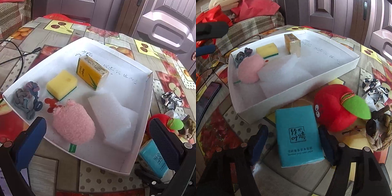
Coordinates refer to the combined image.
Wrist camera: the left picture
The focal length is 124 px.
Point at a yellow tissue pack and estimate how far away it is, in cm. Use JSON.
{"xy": [92, 72], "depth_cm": 26.6}
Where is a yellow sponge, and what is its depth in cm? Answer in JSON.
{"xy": [61, 84], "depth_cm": 24.5}
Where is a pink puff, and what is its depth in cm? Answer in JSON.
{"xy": [74, 124], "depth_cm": 17.9}
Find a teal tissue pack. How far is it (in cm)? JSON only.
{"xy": [152, 158], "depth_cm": 17.9}
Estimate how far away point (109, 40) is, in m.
0.50
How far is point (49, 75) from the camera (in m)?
0.29
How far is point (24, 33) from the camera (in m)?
0.38
